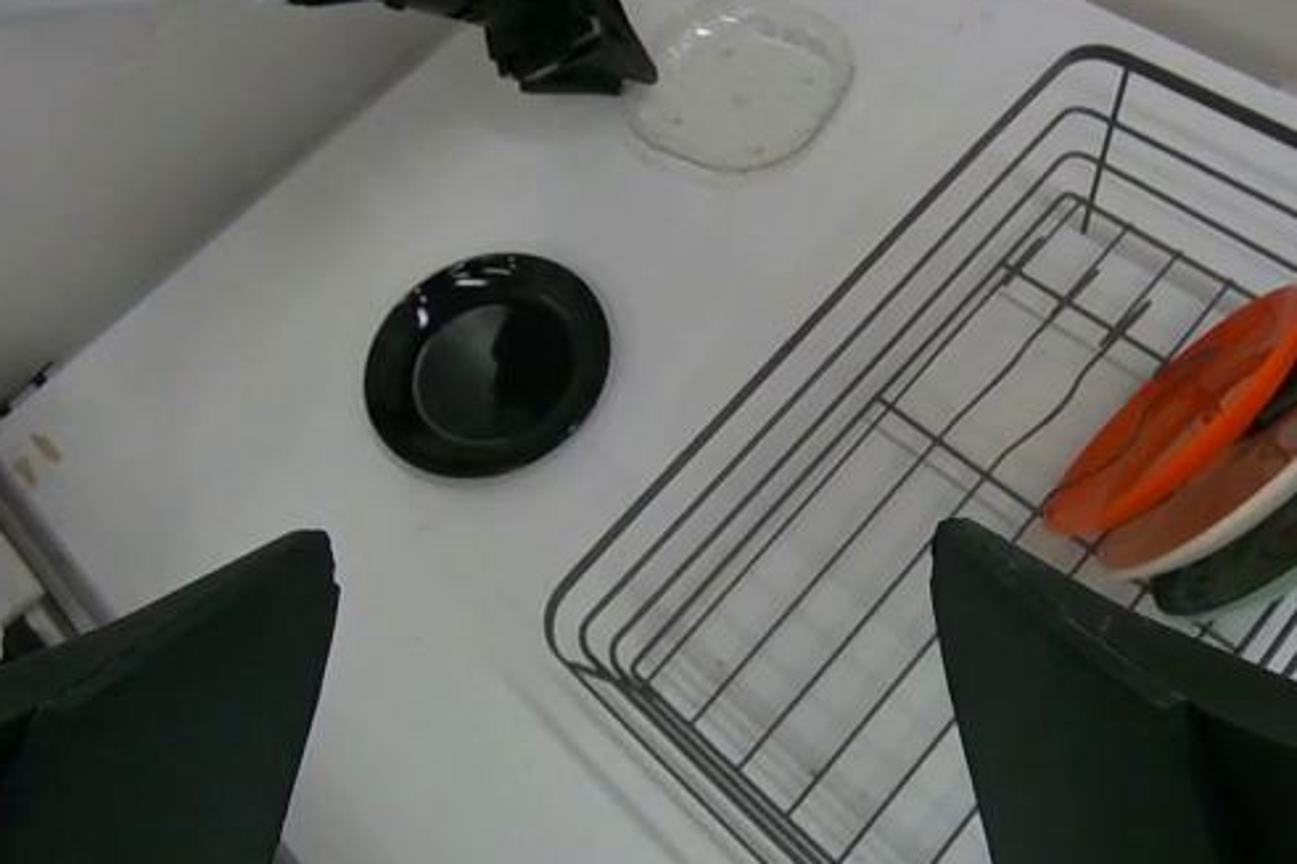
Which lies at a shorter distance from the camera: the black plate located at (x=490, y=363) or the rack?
The rack.

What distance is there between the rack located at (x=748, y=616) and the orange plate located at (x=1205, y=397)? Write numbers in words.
Twenty-four centimetres.

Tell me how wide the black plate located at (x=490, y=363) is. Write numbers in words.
Fifteen centimetres.

